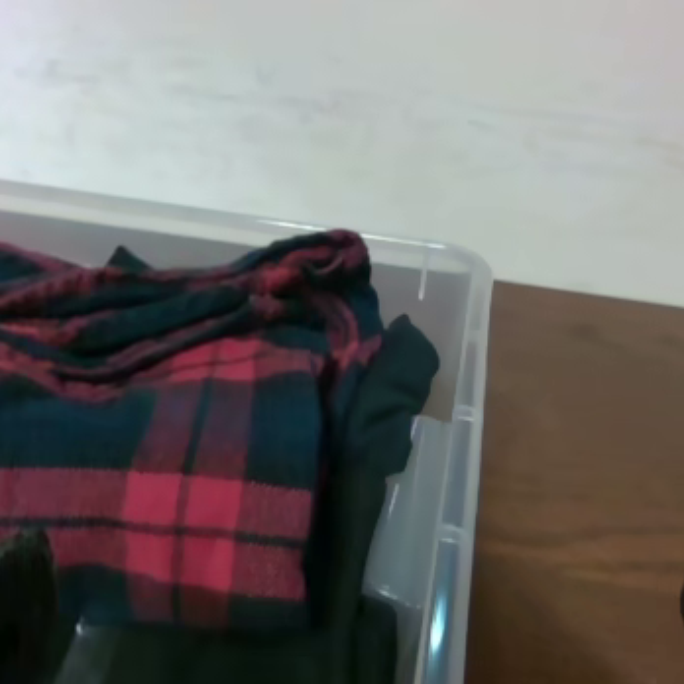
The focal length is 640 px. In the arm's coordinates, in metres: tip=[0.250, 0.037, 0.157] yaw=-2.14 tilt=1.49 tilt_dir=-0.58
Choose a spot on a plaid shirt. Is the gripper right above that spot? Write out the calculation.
Plaid shirt: at (42, 443)
Spot straight below the gripper: below the picture
Offset right in the picture ≈ -0.084 m
Offset up in the picture ≈ 0.066 m
Picture right, in the arm's axes = (cos(yaw), sin(yaw)) = (cos(-2.14), sin(-2.14)) = (-0.539, -0.842)
Picture up, in the arm's axes = (-sin(yaw), cos(yaw)) = (0.842, -0.539)
Move = offset right · picture right + offset up · picture up = -0.084 · (-0.539, -0.842) + 0.066 · (0.842, -0.539) = (0.101, 0.035) m
New position = tip + move = (0.250, 0.037) + (0.101, 0.035) = (0.351, 0.072) m
Distance to move = √(0.101² + 0.035²) = 0.107 m
Lined up (within 0.02 m)? 0.107 ≥ 0.02, so no
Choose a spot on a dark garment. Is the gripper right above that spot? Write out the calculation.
Dark garment: at (378, 401)
Spot straight below the gripper: below the picture
Offset right in the picture ≈ 0.005 m
Offset up in the picture ≈ 0.128 m
Picture right, in the arm's axes = (cos(yaw), sin(yaw)) = (cos(-2.14), sin(-2.14)) = (-0.539, -0.842)
Picture up, in the arm's axes = (-sin(yaw), cos(yaw)) = (0.842, -0.539)
Move = offset right · picture right + offset up · picture up = 0.005 · (-0.539, -0.842) + 0.128 · (0.842, -0.539) = (0.105, -0.073) m
New position = tip + move = (0.250, 0.037) + (0.105, -0.073) = (0.355, -0.036) m
Distance to move = √(0.105² + (-0.073)²) = 0.128 m
Lined up (within 0.02 m)? 0.128 ≥ 0.02, so no
